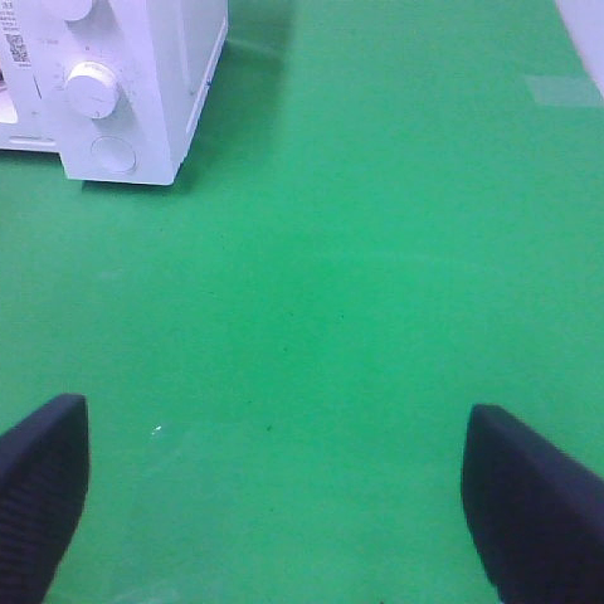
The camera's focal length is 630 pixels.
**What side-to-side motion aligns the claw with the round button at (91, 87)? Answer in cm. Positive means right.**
-12.7

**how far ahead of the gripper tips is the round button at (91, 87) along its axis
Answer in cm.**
36.3

